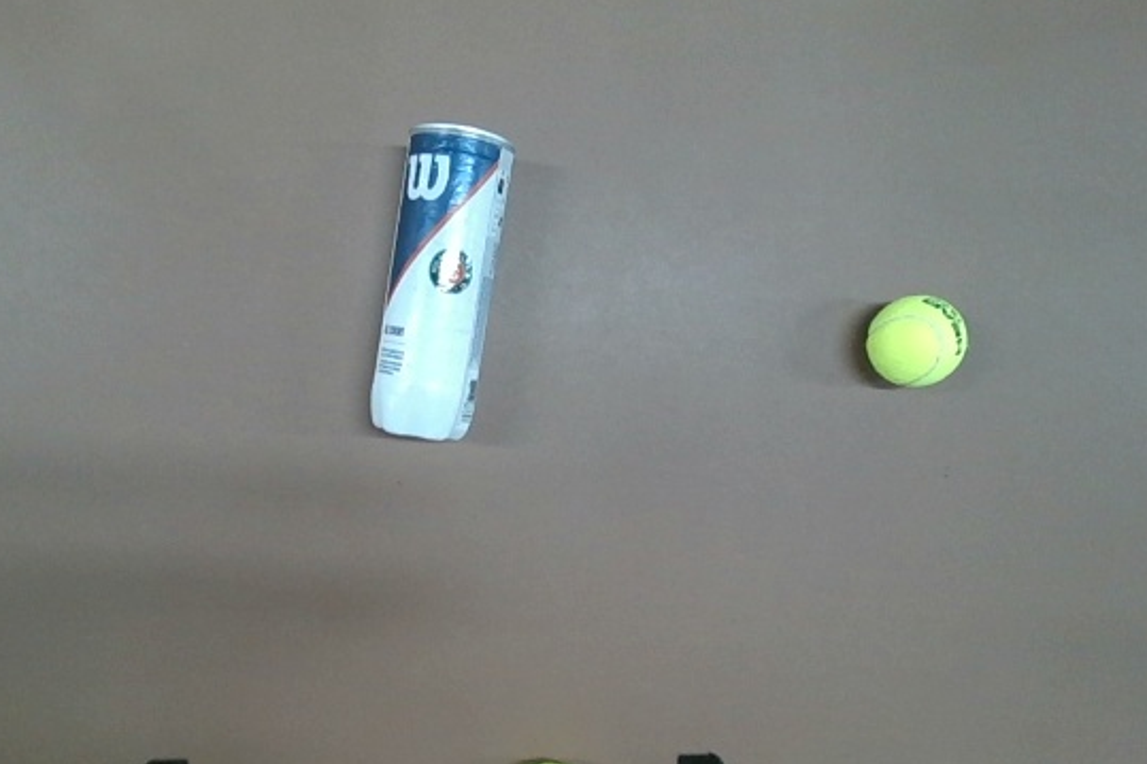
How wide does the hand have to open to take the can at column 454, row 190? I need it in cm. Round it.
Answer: Side to side, the width of the can at column 454, row 190 is about 7 cm.
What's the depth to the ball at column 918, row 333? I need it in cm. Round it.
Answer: The ball at column 918, row 333 is at a depth of 58 cm.
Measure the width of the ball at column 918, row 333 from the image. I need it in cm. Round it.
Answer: For the ball at column 918, row 333, the width is 7 cm.
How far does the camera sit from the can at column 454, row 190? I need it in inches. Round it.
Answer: The distance between the lens and the can at column 454, row 190 is 22 in.
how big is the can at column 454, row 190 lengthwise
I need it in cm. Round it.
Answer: Along its longest axis, the can at column 454, row 190 measures 21 cm.
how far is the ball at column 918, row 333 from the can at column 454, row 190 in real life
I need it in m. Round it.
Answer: The 3D distance between the can at column 454, row 190 and the ball at column 918, row 333 comes to 0.34 m.
